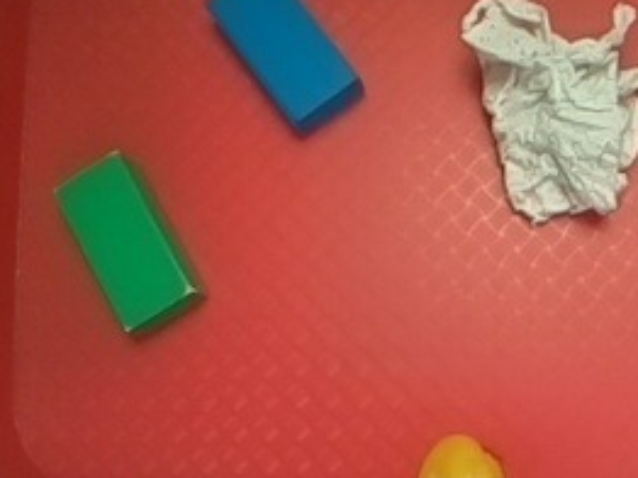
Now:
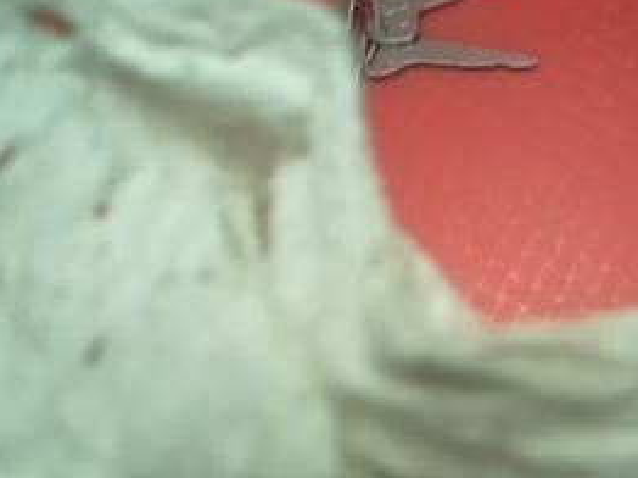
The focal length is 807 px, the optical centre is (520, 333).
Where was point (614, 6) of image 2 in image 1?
out of view
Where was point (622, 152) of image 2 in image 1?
out of view
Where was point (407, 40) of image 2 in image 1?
out of view
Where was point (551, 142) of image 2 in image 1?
out of view
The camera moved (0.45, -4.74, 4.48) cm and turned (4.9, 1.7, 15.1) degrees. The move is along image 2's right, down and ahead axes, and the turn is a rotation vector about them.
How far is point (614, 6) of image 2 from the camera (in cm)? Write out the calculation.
Same point in image 1: out of view, so can't triangulate
Depth by eye ≈ 27.4 cm
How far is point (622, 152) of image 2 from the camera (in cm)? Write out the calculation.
Same point in image 1: out of view, so can't triangulate
Depth by eye ≈ 26.4 cm
